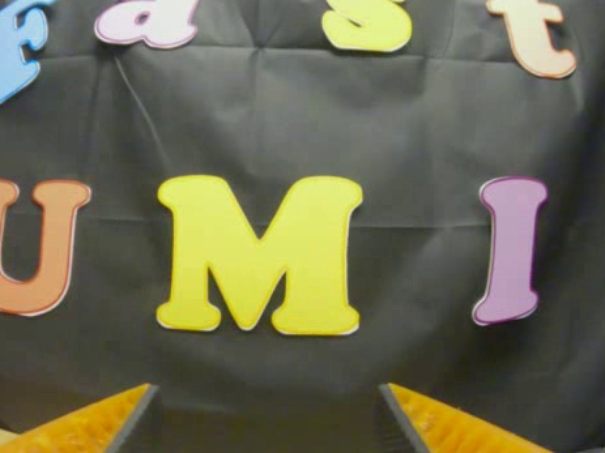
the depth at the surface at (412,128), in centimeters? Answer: Roughly 73.5 cm from the viewpoint.
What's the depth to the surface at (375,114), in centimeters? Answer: Roughly 73.7 cm.
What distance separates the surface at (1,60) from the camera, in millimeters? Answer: Depth: 697 mm.
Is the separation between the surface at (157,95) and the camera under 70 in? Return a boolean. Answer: True
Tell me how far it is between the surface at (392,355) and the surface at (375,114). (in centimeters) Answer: The distance is about 48.8 cm.
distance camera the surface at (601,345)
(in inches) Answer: 27.7 in from the camera.
